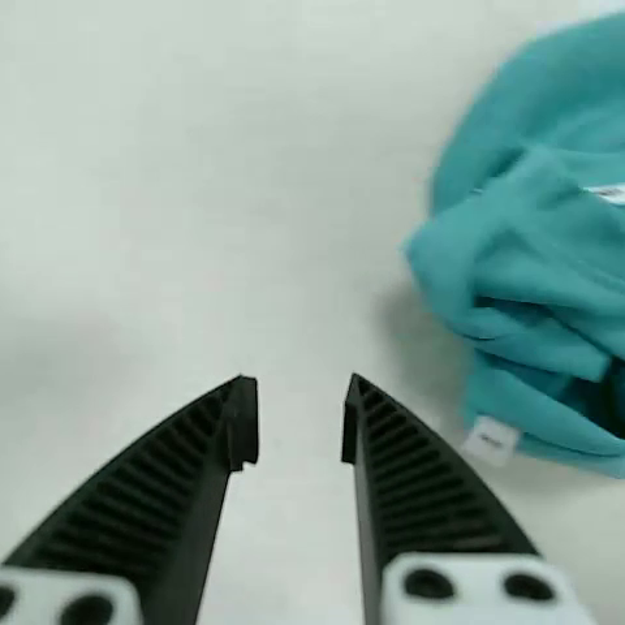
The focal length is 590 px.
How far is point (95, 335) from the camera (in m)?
0.251
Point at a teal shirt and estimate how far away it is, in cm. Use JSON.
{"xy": [573, 300], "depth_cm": 21.7}
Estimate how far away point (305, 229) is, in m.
0.242
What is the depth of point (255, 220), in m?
0.244
